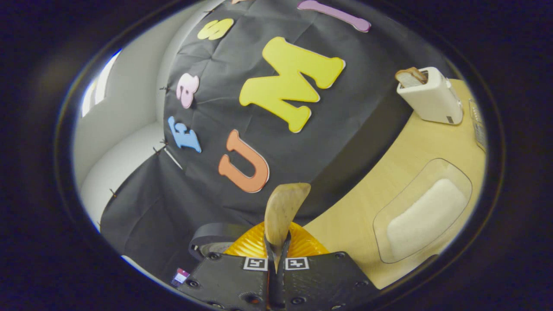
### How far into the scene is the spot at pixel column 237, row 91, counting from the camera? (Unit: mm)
506 millimeters.

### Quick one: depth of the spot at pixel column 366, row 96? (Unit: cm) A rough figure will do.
36 centimeters.

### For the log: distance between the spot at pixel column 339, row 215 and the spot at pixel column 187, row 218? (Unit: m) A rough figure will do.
0.92 meters.

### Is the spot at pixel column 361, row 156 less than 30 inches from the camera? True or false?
True.

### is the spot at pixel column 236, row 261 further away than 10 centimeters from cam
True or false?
False.

